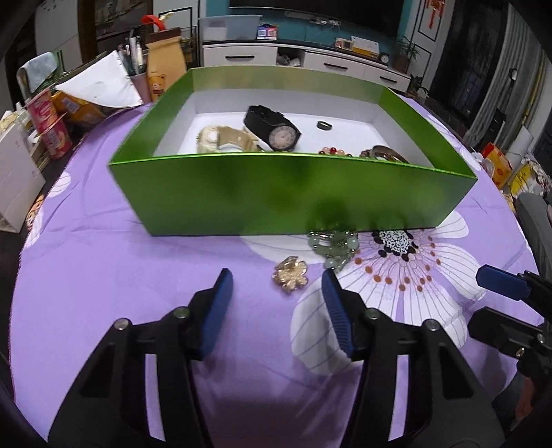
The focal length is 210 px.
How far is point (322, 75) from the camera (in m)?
0.230
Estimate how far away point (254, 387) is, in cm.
9.3
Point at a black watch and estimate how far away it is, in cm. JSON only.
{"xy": [274, 129], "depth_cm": 19.4}
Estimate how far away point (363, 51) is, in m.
1.501
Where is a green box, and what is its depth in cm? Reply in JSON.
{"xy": [269, 193], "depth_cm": 12.0}
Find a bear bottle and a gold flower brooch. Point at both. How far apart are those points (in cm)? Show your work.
Bear bottle: at (162, 65), depth ≈ 23.9 cm
Gold flower brooch: at (291, 274), depth ≈ 12.8 cm
Gap across the image ≈ 34.1 cm
Depth gap = 23.9 − 12.8 = 11.1 cm
Straight-line distance = √(gap across the image² + depth gap²) = √(34.1² + 11.1²) = 35.9 cm
